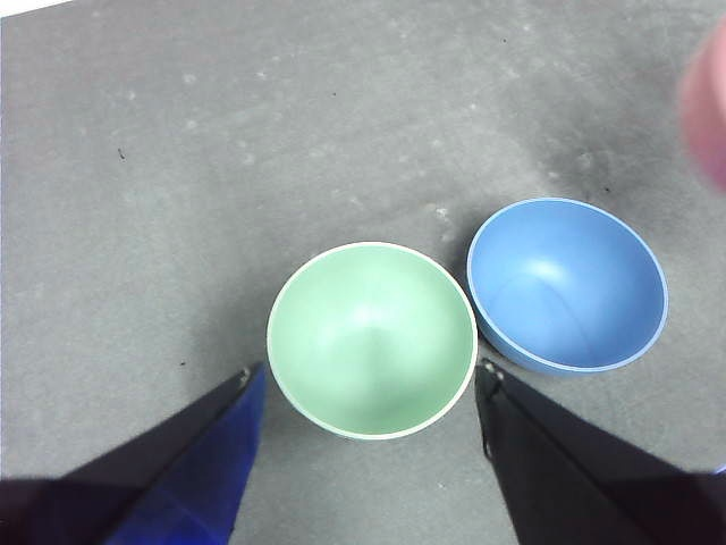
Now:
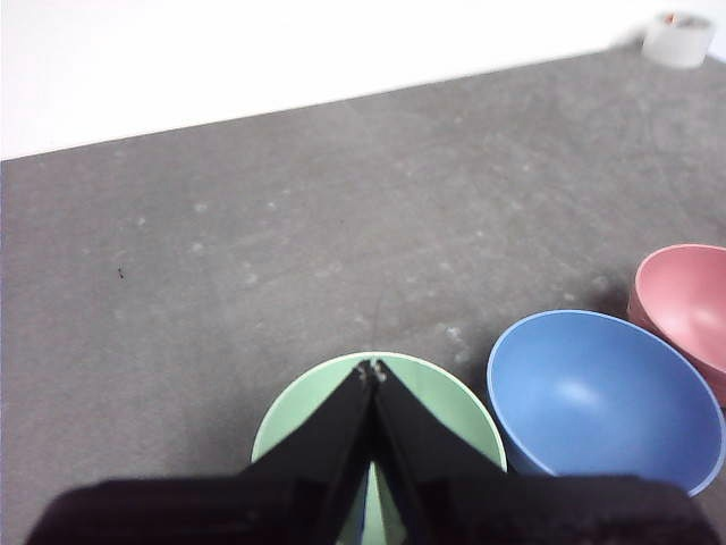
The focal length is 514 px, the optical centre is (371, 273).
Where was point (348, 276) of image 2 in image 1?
[343, 156]
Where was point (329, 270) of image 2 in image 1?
[324, 150]
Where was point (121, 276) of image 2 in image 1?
[122, 157]
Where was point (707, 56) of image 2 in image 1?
out of view
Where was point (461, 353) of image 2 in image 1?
[448, 233]
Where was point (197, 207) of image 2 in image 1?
[186, 78]
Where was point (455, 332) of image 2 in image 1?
[444, 212]
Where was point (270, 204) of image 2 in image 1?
[260, 74]
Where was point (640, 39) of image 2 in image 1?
out of view
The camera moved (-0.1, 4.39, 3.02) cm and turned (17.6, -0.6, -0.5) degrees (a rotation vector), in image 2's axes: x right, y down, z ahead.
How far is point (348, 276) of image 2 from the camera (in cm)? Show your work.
In image 1: (343, 156)
Lens distortion: small
With the camera's turn undone = (343, 156) rotated by (-17.6, 0.6, 0.5) degrees = (349, 316)
Shift in y = 316 − 276 = 40 px
Pixels from centre = 316 − 273 = 43 px
Depth = (focal length × move down − pixels from centre × move ahead) ÷ shift = (514 × 4.39 − 43 × 3.02) ÷ 40 = (2256.46 − 129.86) ÷ 40 = 2126.6 ÷ 40 = 53.2 cm
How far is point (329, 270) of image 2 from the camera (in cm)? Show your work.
In image 1: (324, 150)
Lens distortion: small
With the camera's turn undone = (324, 150) rotated by (-17.6, 0.6, 0.5) degrees = (331, 310)
Shift in y = 310 − 270 = 40 px
Pixels from centre = 310 − 273 = 37 px
Depth = (focal length × move down − pixels from centre × move ahead) ÷ shift = (514 × 4.39 − 37 × 3.02) ÷ 40 = (2256.46 − 111.74) ÷ 40 = 2144.72 ÷ 40 = 53.6 cm
